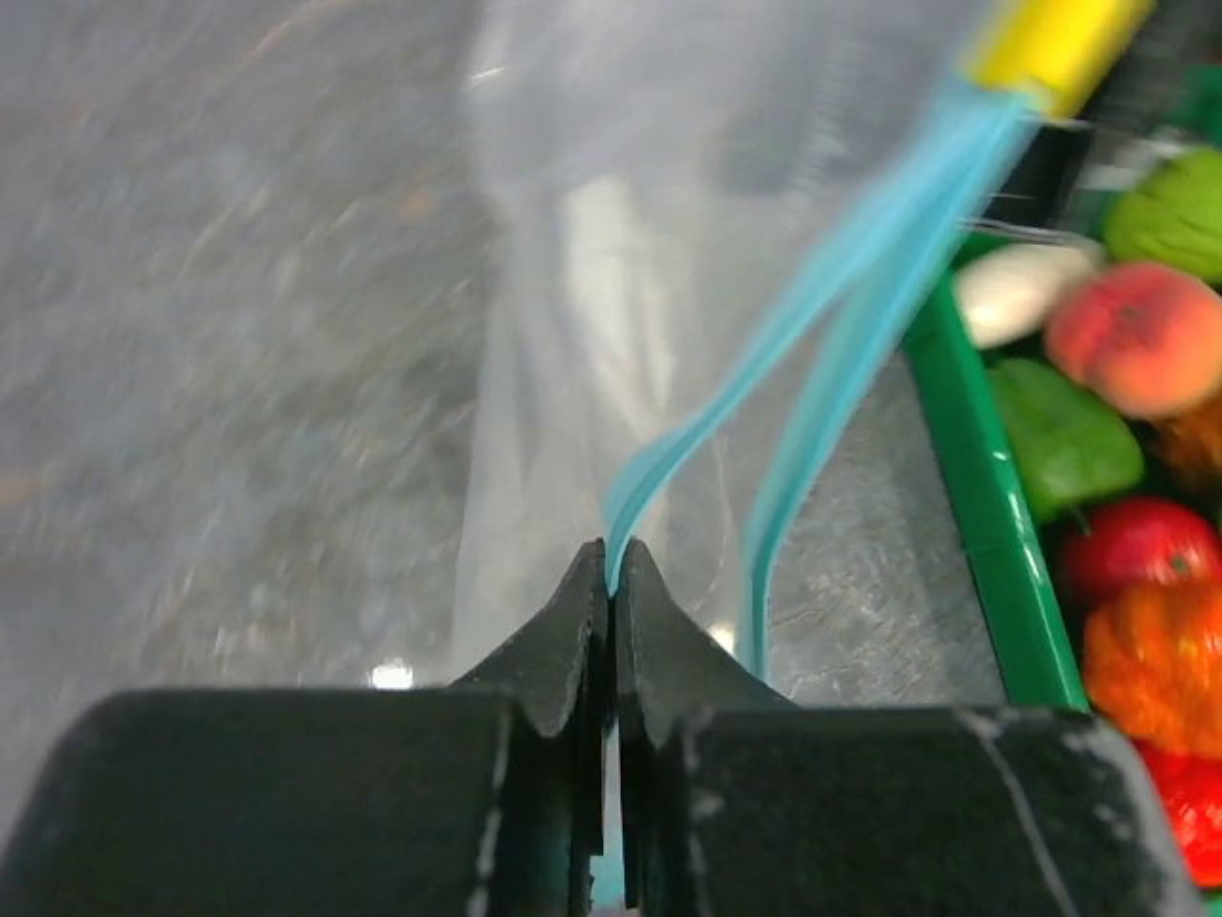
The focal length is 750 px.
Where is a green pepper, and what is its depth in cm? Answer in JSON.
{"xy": [1075, 449], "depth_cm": 37.3}
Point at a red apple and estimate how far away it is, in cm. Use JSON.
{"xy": [1135, 539], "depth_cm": 37.2}
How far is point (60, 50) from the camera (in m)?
0.40
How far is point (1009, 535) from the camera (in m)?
0.37
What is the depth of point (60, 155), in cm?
38.9
